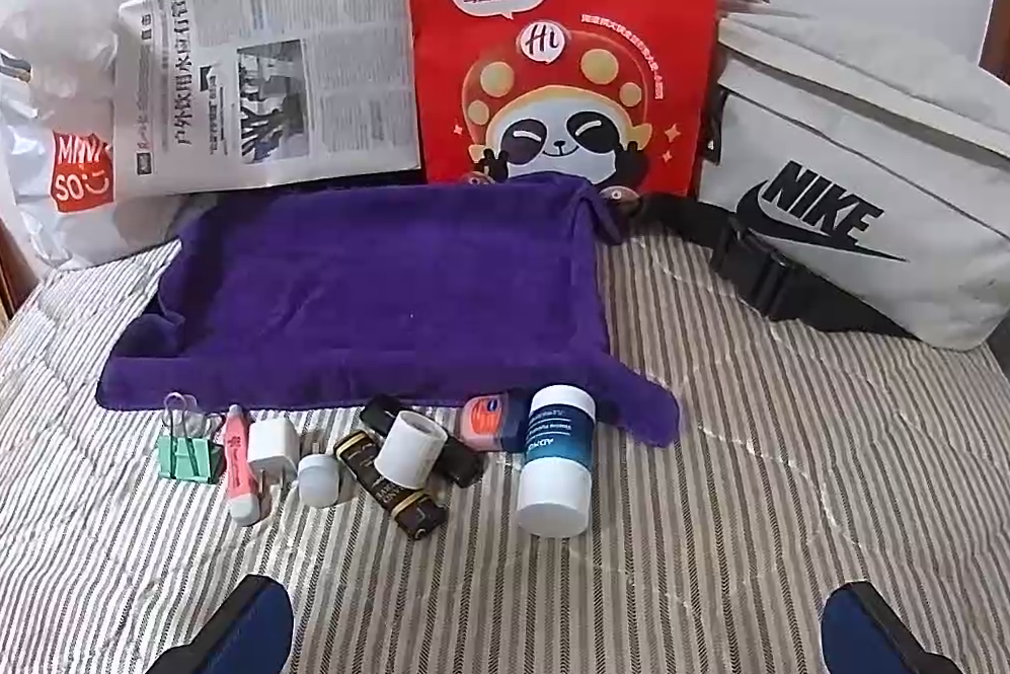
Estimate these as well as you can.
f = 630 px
1. What's the overall length of the white bottle at pixel (553, 494)?
3.2 inches.
2. From where this photo was taken, how far away is the white bottle at pixel (553, 494)?
11.4 inches.
3. From the camera, how far is the newspaper-wrapped box?
16.5 inches.
